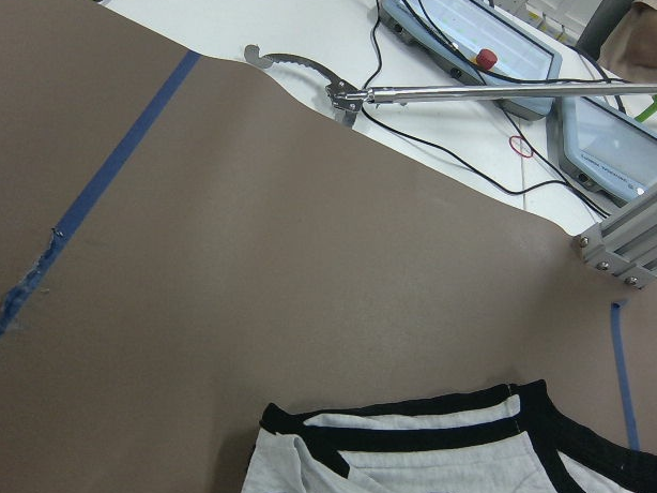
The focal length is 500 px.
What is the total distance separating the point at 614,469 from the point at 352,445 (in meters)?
0.194

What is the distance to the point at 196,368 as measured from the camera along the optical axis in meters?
0.258

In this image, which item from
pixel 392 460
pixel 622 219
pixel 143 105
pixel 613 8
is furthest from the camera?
pixel 613 8

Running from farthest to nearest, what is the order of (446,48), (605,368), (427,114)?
(446,48) > (427,114) > (605,368)

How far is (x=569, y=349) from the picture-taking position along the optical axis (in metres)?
0.376

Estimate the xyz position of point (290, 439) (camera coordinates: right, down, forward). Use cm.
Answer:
(-1.8, 9.2, 23.6)

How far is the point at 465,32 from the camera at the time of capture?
0.790m

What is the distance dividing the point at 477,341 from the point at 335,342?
0.109m

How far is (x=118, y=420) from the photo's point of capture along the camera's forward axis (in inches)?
9.06

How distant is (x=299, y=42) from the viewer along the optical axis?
2.134ft

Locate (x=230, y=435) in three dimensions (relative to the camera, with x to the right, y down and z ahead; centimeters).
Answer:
(-4.9, 9.4, 24.7)

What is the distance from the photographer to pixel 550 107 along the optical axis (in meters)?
0.762

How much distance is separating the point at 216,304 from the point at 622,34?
1328mm

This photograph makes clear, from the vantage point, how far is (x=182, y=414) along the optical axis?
243 mm

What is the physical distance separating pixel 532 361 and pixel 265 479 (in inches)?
8.58

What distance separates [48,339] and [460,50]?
69.1cm

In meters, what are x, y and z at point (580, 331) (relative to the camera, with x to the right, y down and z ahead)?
(0.198, 0.067, 0.392)

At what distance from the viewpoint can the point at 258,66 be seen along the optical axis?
0.583 metres

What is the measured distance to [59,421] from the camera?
22.0 centimetres

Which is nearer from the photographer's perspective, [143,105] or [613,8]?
[143,105]

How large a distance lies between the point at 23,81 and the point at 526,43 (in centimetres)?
80.3

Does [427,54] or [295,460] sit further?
[427,54]
